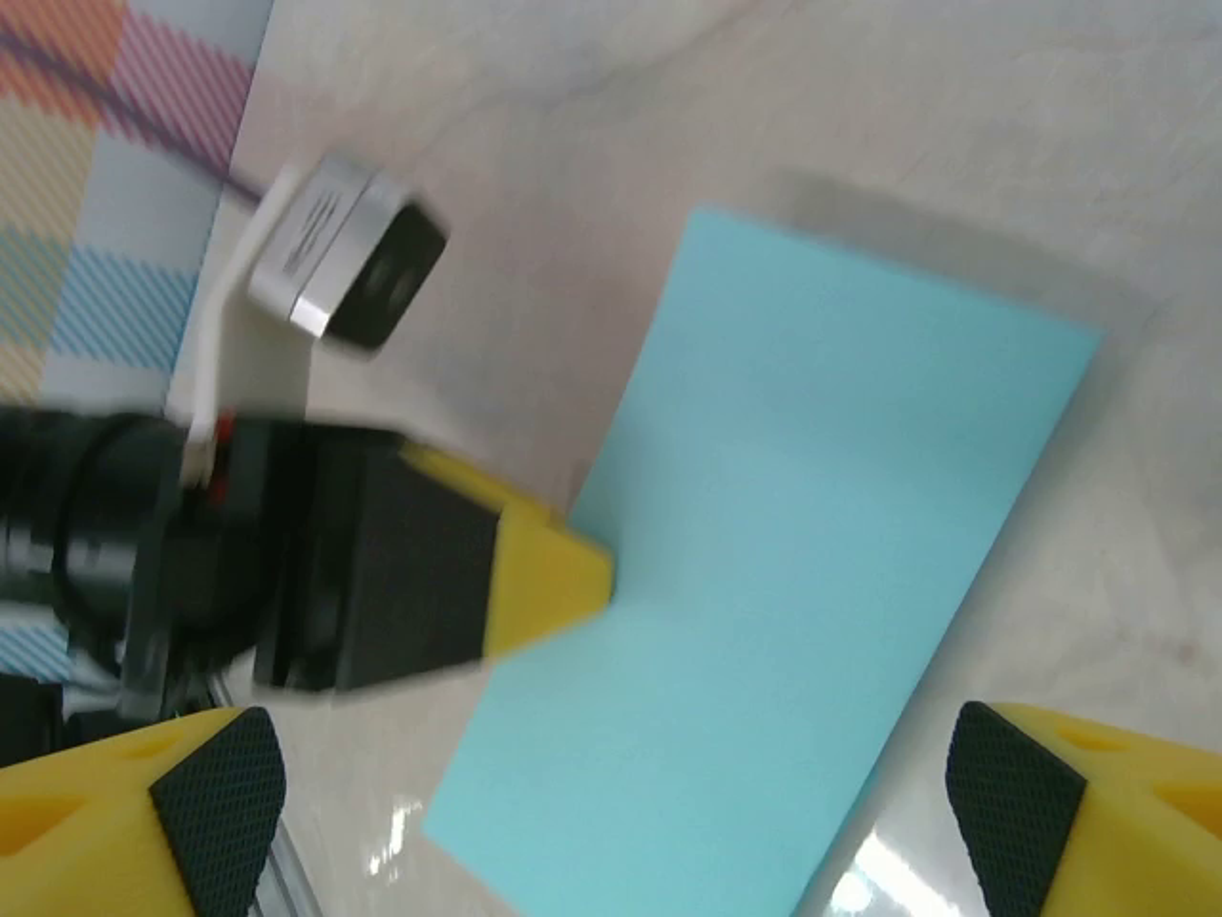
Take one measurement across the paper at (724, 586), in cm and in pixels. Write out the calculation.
True size: about 9.3 cm
Edge pixels: (573, 519), (921, 673)
Size in pixels = sqrt((921 - 573)^2 + (673 - 519)^2) = 381 px
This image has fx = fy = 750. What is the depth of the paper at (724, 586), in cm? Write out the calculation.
Distance from the camera = focal length * true size / size in pixels = 750 * 9.3 / 381 = 18.3 cm
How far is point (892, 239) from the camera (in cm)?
18.0
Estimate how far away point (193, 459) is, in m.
0.160
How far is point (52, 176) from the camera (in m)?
0.544
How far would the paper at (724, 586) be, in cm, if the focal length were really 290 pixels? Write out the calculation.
Distance from the camera = focal length * true size / size in pixels = 290 * 9.3 / 381 = 7.1 cm
